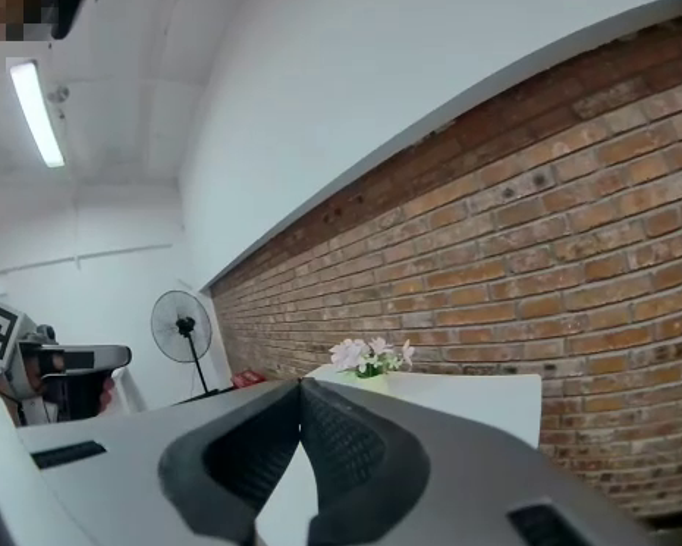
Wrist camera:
measured depth of the table at <480, 398>: 46.4 cm
the point at <159, 137> camera range: 168.9 cm
the point at <159, 137> ↔ the table at <480, 398> distance: 317.0 cm
proximity winner the point at <206, 369> vs the point at <402, 292>: The point at <402, 292>
